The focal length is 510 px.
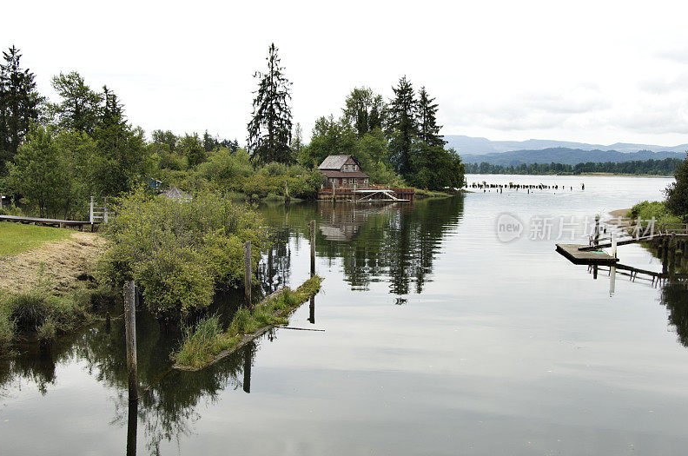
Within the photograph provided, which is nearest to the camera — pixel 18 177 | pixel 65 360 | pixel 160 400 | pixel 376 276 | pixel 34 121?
pixel 160 400

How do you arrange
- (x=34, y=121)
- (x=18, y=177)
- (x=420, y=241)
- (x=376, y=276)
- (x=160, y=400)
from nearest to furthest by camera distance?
(x=160, y=400), (x=376, y=276), (x=18, y=177), (x=420, y=241), (x=34, y=121)

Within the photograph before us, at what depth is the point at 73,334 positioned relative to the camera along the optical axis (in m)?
17.5

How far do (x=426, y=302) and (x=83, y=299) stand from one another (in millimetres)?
14041

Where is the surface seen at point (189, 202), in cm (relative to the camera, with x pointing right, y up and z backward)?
(-704, 115, -2321)

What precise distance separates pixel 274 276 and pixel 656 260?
86.8 feet

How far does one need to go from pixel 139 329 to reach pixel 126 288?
7.03 m

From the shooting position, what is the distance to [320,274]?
28.6m

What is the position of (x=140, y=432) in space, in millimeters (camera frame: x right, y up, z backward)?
(-4644, -4675, -11578)

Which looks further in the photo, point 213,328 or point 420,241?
point 420,241

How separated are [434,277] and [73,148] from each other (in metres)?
26.7

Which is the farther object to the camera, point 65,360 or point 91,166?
point 91,166

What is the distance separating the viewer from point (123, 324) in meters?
18.9

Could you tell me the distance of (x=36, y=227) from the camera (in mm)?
27366

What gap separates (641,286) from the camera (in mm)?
26959

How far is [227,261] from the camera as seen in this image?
2184cm

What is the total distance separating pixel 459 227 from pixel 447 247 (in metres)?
14.5

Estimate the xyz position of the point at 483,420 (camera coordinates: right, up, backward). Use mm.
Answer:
(3267, -4519, -11925)

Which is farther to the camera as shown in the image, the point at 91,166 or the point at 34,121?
the point at 34,121

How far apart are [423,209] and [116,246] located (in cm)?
5921

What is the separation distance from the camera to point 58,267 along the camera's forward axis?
2129 centimetres

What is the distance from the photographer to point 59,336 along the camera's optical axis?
17.2m

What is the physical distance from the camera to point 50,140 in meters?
33.6
